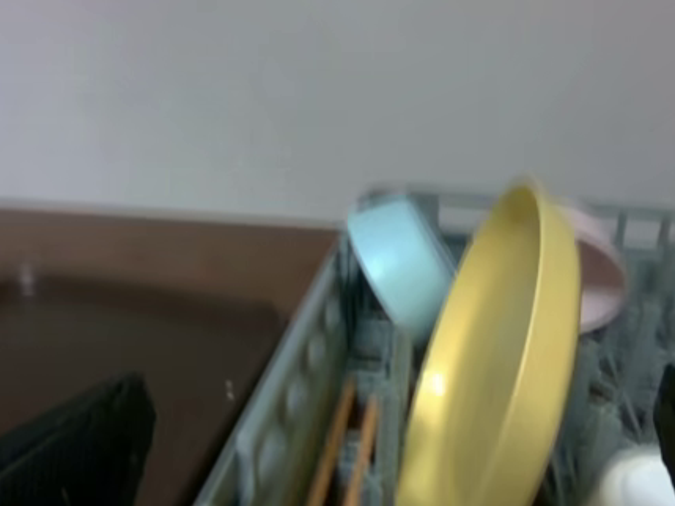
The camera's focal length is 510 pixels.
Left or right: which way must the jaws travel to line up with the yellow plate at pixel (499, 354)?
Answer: right
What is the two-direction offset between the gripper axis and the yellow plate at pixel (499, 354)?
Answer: 5.9 centimetres right, 11.7 centimetres down
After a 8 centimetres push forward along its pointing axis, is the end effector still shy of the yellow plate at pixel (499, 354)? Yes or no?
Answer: yes
